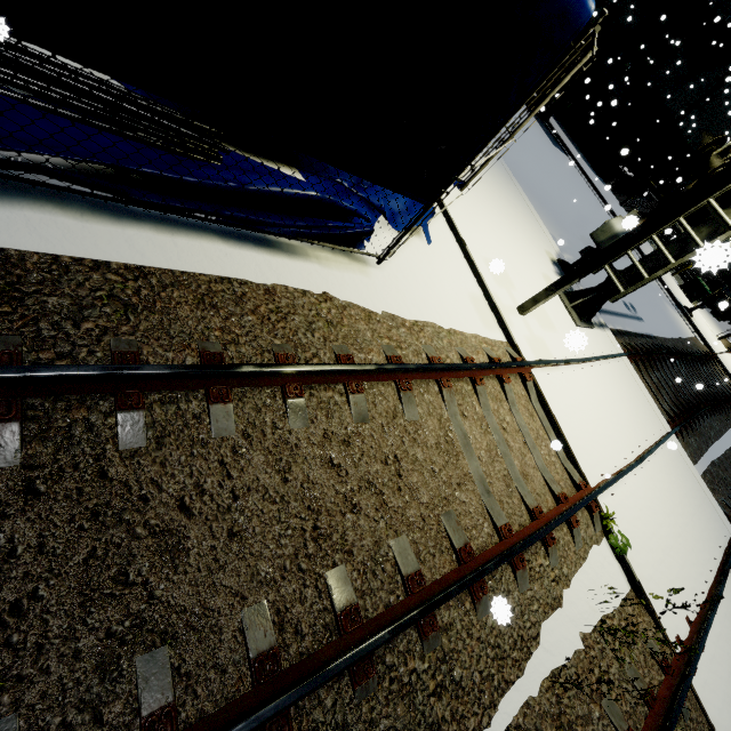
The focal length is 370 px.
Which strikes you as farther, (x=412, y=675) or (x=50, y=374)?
(x=412, y=675)

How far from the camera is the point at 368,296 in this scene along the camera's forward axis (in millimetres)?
4754

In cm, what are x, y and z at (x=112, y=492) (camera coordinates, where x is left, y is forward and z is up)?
(153, 221, -77)

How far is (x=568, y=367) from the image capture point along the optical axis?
708 cm

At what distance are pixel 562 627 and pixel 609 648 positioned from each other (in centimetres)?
82

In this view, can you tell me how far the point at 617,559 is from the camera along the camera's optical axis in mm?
5227

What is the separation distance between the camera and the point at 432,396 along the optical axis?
14.5 feet

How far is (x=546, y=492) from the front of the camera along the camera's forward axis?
491cm

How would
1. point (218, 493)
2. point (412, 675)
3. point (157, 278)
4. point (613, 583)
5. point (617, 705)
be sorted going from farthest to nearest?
point (613, 583) → point (617, 705) → point (157, 278) → point (412, 675) → point (218, 493)

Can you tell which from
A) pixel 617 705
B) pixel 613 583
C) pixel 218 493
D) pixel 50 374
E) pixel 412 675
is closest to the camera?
pixel 50 374

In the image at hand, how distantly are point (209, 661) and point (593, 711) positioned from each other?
389 cm

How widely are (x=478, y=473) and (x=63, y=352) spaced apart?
401cm

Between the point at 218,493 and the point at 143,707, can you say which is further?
the point at 218,493

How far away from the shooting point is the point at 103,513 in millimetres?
2139

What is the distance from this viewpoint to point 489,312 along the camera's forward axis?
658 cm

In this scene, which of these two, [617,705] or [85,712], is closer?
[85,712]

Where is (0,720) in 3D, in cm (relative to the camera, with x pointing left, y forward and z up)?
(161, 161, -156)

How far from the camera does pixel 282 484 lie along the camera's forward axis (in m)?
2.83

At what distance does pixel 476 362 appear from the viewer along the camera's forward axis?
540 centimetres

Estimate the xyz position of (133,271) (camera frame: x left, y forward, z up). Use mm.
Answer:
(1935, 3043, 785)

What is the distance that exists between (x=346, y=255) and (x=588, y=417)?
16.9ft

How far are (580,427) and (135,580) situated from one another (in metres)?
6.44

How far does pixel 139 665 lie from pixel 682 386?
16008 millimetres
